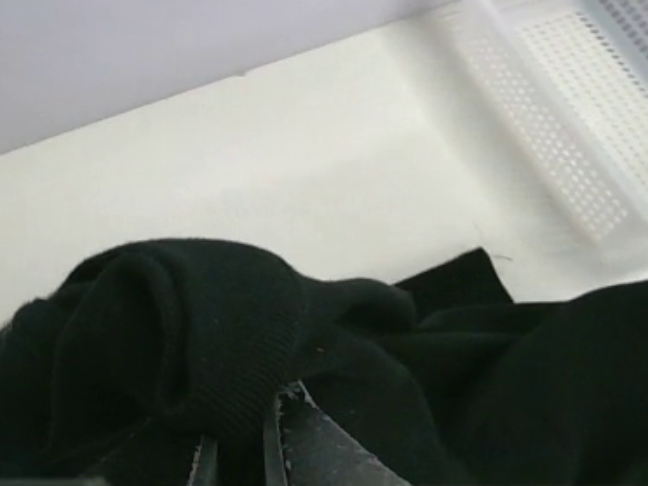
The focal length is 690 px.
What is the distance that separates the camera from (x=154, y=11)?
53.8cm

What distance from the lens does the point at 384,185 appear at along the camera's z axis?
64.7 centimetres

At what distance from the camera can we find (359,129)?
67.1 cm

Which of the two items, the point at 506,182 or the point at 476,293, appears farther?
the point at 506,182

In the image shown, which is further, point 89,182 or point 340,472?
point 89,182

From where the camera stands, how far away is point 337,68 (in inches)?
27.52

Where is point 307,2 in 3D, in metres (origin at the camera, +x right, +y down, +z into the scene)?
(-0.016, -0.218, 0.637)

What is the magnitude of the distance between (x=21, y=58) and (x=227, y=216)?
20.7 cm

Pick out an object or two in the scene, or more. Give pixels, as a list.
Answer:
- black shirt (216,333)

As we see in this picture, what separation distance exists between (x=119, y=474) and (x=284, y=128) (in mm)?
592

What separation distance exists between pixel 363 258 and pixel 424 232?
6.6cm

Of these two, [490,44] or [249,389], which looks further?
[490,44]

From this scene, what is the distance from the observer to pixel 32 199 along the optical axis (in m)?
0.559

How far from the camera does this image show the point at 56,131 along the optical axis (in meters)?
0.587

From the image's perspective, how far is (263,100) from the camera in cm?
66.1

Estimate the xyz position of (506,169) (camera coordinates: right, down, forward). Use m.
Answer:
(0.174, -0.070, 0.688)

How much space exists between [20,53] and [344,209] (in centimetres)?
29.8

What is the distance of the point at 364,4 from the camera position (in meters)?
0.690
